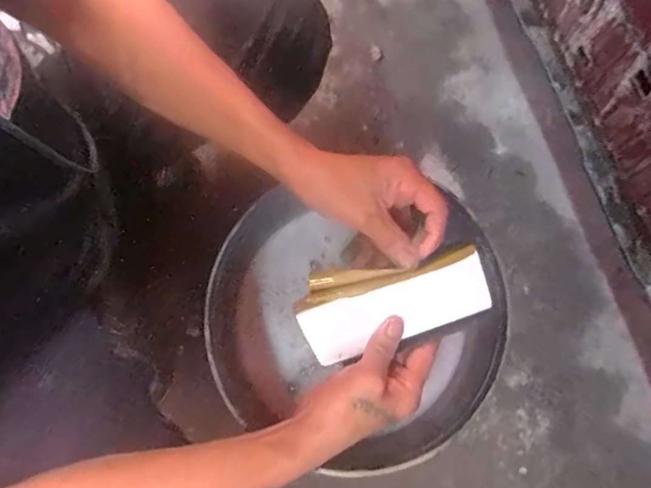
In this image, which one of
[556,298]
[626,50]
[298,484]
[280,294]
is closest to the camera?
[626,50]

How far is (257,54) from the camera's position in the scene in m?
0.553

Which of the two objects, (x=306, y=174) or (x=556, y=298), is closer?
(x=306, y=174)

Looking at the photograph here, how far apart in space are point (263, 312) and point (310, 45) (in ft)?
1.113

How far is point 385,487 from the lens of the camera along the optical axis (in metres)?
0.648

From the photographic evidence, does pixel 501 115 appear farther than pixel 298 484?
Yes

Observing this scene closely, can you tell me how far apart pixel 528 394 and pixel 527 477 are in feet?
0.403

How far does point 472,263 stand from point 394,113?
51.9cm

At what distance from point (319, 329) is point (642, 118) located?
31.2 cm

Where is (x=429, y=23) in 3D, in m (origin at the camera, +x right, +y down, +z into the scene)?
(0.203, -0.432, 0.836)

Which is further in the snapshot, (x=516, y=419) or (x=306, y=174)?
(x=516, y=419)

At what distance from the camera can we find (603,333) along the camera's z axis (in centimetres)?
70.6

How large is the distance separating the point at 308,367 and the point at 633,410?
559 mm

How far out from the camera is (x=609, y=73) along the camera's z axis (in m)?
0.356

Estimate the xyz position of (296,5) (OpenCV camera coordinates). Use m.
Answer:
(-0.035, -0.291, 0.519)

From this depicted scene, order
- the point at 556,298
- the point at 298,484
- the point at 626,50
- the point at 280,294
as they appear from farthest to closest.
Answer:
the point at 556,298, the point at 298,484, the point at 280,294, the point at 626,50

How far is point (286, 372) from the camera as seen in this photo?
0.476 metres

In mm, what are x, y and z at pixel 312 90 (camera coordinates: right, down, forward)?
(-17, -204, 564)

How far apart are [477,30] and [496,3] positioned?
5.6 centimetres

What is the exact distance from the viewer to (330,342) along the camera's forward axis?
388 mm

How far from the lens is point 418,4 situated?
860 millimetres

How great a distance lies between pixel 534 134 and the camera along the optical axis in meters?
0.791

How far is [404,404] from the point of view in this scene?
0.352 m
